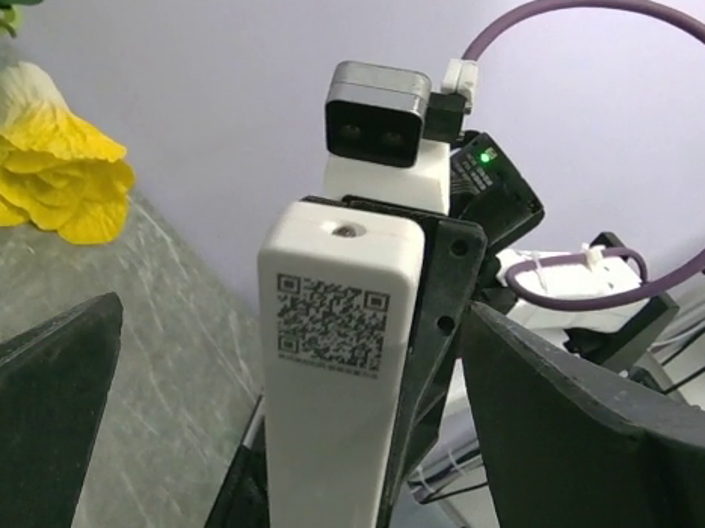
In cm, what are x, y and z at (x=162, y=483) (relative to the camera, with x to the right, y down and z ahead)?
(-15.9, 18.4, 48.9)

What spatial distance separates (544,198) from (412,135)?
61.3 cm

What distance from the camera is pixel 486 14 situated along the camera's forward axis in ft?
2.399

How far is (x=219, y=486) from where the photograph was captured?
547mm

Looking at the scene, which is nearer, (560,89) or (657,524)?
(657,524)

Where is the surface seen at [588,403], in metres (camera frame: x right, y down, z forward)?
(0.035, 0.021, 0.090)

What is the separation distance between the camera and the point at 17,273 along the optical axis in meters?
0.492

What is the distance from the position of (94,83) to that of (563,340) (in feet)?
2.177

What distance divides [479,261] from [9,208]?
465 millimetres

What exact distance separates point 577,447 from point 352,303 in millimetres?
53

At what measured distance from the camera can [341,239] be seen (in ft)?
0.421

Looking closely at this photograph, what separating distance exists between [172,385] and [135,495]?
0.138 metres

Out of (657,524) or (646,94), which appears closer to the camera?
(657,524)

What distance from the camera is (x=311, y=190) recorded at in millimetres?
798

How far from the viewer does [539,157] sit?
795mm

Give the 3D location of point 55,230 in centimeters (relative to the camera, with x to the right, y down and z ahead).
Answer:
(-29.7, -3.4, 56.8)

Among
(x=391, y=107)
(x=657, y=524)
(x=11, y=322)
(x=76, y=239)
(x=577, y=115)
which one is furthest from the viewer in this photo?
(x=577, y=115)

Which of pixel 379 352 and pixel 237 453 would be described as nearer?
pixel 379 352

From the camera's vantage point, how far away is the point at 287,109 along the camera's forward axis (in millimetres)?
769

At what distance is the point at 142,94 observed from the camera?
0.772m

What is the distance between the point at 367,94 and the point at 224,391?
1.585ft

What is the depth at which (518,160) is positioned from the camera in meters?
0.797

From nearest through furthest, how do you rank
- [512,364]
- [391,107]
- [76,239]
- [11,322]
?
[512,364] → [391,107] → [11,322] → [76,239]
